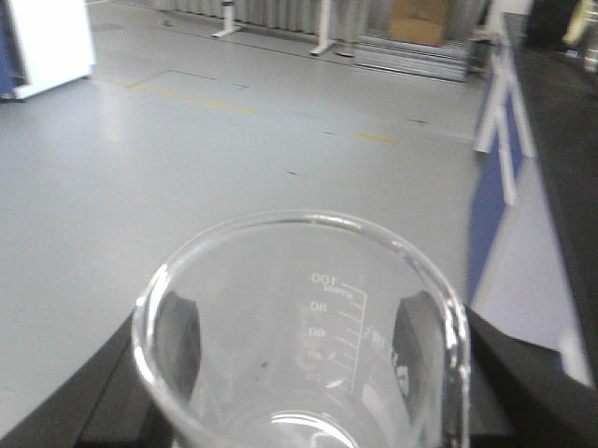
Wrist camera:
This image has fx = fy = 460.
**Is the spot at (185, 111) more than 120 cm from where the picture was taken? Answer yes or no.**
Yes.

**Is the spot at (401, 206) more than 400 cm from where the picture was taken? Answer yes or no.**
No.

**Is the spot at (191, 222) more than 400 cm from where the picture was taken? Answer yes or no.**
No.

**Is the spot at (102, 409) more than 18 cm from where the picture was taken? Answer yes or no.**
No.

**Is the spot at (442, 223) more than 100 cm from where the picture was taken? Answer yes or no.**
Yes.

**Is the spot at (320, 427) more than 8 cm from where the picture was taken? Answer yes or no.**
Yes.

